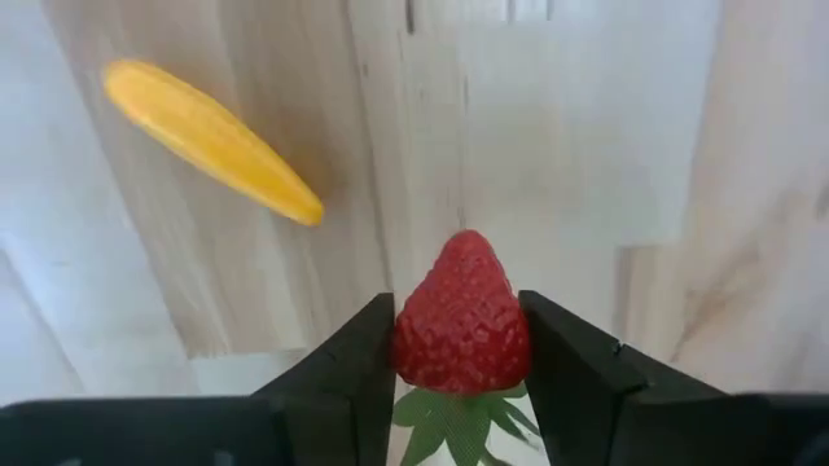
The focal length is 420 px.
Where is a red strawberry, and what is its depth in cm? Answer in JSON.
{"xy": [461, 334], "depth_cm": 8.1}
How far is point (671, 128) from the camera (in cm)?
12.4
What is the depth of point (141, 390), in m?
0.157
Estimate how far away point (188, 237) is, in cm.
13.3
